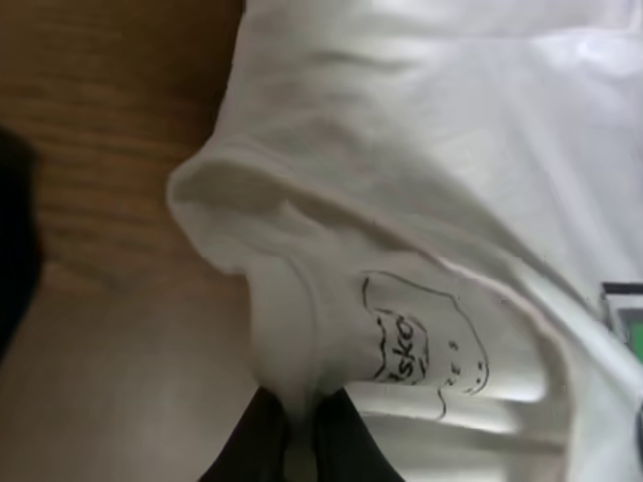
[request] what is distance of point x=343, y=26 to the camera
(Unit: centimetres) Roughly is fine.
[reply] The estimated depth of point x=343, y=26 from the camera is 22 cm.
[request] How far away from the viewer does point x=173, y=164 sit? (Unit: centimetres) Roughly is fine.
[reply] The depth of point x=173, y=164 is 20 cm.
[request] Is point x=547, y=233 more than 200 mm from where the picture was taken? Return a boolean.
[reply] true
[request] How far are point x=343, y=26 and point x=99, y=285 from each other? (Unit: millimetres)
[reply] The vector from point x=343, y=26 to point x=99, y=285 has a length of 173 mm.
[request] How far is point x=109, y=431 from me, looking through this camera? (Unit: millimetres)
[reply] The estimated depth of point x=109, y=431 from the camera is 200 mm.
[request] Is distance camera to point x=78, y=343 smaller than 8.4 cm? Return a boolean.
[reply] false
